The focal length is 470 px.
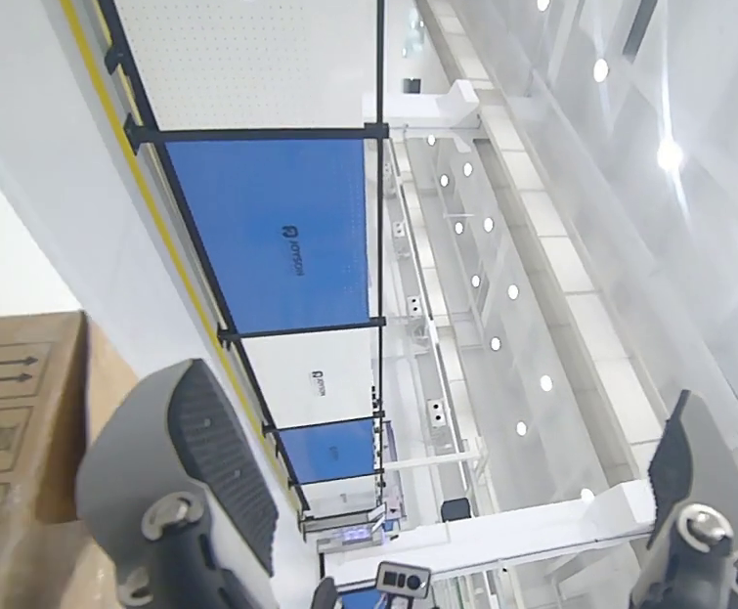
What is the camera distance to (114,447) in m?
0.093

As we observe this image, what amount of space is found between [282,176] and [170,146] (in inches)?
20.20

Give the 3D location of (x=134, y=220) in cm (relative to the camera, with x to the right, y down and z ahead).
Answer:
(-104.2, -36.6, 231.8)

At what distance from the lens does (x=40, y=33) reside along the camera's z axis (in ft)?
5.779

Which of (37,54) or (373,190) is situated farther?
(373,190)

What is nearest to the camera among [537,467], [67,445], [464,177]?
[67,445]

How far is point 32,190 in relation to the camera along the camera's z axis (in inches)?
64.83

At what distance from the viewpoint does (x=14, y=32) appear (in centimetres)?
162.3

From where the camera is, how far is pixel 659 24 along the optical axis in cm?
489.4

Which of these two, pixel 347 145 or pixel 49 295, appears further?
pixel 347 145

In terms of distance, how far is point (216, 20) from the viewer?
6.885 feet

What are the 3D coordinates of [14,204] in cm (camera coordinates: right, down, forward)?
(-103.5, -28.5, 154.8)

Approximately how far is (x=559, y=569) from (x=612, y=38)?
6.789 meters

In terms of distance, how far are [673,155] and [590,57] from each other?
192.2cm

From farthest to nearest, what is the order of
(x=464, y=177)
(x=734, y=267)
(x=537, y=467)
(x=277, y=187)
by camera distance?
(x=464, y=177) > (x=537, y=467) > (x=734, y=267) > (x=277, y=187)

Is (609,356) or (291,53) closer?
(291,53)

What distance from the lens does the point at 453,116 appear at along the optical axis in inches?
289.11

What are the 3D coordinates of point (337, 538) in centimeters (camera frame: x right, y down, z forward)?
(-43.4, 298.5, 575.0)

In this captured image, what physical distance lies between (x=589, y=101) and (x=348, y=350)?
185.12 inches

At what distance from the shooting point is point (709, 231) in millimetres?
4318

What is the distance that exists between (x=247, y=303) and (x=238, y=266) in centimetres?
31.5

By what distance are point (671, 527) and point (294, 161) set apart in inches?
102.92

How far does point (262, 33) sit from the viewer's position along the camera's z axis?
2.138 m
